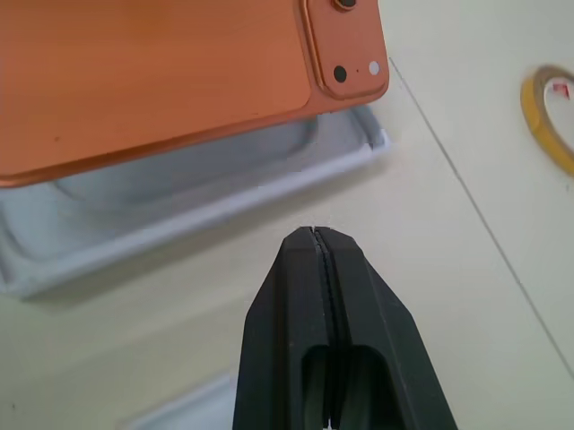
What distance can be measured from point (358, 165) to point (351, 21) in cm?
8.8

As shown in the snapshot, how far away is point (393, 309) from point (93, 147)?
0.300ft

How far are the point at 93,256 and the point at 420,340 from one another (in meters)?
0.142

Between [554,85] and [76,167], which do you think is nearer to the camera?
[76,167]

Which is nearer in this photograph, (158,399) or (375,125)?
(158,399)

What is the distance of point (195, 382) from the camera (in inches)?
6.02

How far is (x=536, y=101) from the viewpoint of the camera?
31.0 centimetres

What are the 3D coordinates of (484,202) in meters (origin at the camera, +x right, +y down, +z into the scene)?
(0.146, -0.009, 0.254)

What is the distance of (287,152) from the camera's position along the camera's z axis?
0.669 ft

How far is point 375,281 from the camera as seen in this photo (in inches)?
2.91

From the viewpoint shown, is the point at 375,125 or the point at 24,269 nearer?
the point at 24,269

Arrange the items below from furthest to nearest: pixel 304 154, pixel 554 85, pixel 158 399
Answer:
pixel 554 85
pixel 304 154
pixel 158 399

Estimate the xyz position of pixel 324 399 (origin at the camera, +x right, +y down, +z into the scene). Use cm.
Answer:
(0.7, 3.3, 6.2)

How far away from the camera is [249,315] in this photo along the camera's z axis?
69 mm

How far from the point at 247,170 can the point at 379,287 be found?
130mm

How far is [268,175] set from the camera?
7.65 inches

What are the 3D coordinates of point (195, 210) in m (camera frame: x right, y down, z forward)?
(-0.043, -0.002, 0.175)

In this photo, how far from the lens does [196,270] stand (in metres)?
0.167

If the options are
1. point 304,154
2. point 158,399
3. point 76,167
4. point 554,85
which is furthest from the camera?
point 554,85

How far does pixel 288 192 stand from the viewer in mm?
195

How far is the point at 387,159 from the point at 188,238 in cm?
13.8

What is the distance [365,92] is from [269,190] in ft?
0.226

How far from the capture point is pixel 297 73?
14.0 centimetres
